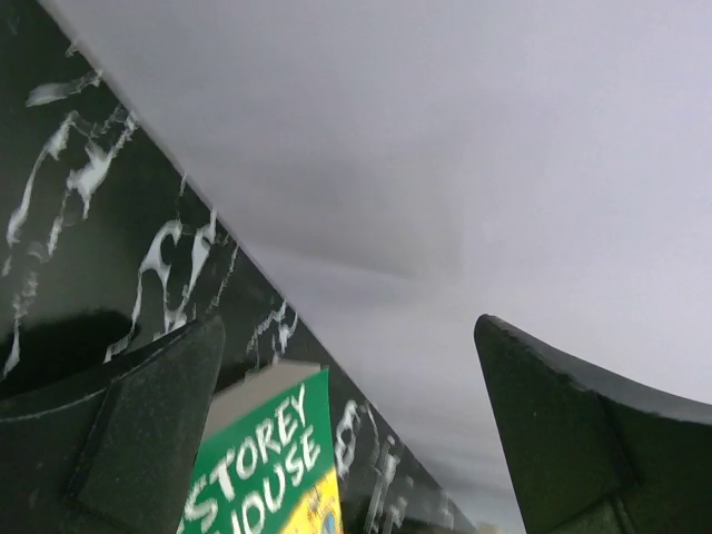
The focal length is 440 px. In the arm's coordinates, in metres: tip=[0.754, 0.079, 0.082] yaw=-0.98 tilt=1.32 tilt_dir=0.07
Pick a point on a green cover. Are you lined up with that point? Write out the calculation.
Green cover: at (267, 467)
Where the gripper would land if lowered vertically: (216, 325)
Error right in the image ≈ 0.007 m
Error up in the image ≈ -0.055 m
Image right, in the arm's axes = (cos(yaw), sin(yaw)) = (cos(-0.98), sin(-0.98)) = (0.557, -0.830)
Image up, in the arm's axes = (-sin(yaw), cos(yaw)) = (0.830, 0.557)
Move = error right · image right + error up · image up = 0.007 · (0.557, -0.830) + (-0.055) · (0.830, 0.557) = (-0.042, -0.036) m
New position = tip + move = (0.754, 0.079) + (-0.042, -0.036) = (0.712, 0.043) m
Distance to move = √((-0.042)² + (-0.036)²) = 0.055 m
Lined up (within 0.02 m)? 0.055 ≥ 0.02, so no
